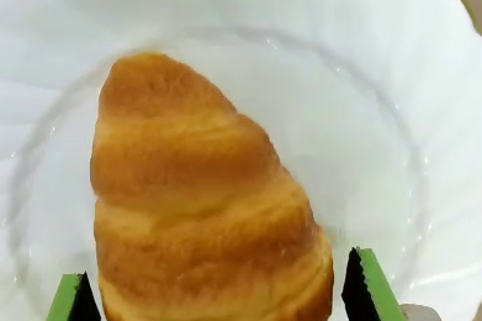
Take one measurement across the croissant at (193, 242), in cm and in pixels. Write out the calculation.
Real span ≈ 6.3 cm
Endpoints: (96, 252), (320, 230)
Apparent span = √((320 − 96)² + (252 − 230)²) = 225 px
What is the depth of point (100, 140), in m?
0.11
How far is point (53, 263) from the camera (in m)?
0.15
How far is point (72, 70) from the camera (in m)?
0.12
